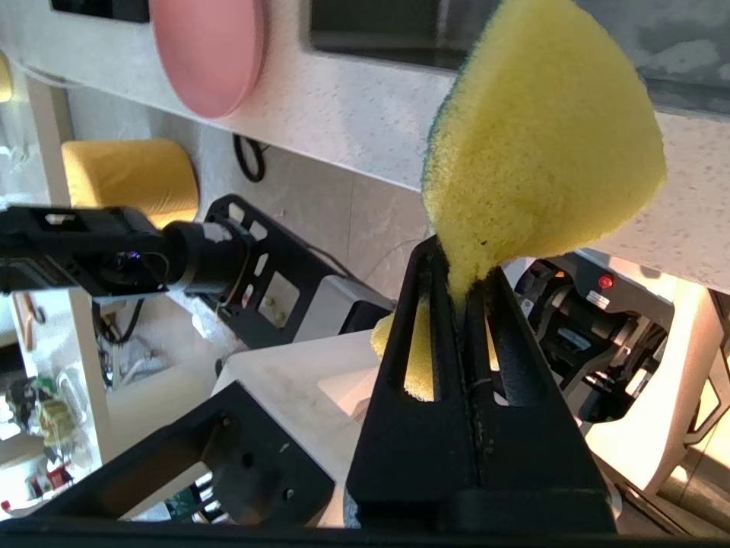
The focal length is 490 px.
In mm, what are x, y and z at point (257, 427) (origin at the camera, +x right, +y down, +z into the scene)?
(-60, 87, 282)

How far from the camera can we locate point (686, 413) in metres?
0.899

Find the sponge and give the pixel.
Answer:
[541, 136]

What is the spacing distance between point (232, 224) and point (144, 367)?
10.140 ft

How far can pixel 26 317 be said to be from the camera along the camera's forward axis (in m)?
1.584

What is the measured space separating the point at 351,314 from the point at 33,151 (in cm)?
94.2

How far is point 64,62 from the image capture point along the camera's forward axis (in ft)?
2.902

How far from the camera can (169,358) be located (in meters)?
3.070

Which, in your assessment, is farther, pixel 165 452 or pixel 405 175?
pixel 405 175

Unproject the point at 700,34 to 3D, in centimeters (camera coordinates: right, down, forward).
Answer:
(30.1, -21.5, 41.2)

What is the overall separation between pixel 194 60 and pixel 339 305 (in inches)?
13.21

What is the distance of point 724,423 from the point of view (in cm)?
105.7

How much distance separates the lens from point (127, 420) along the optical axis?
1830mm

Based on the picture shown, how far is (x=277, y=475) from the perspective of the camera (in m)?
0.265

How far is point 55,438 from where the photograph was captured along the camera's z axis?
147.4 cm

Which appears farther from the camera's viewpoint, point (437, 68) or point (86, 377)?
point (86, 377)

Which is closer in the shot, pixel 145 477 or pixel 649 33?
pixel 145 477

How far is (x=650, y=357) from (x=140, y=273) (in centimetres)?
98.2
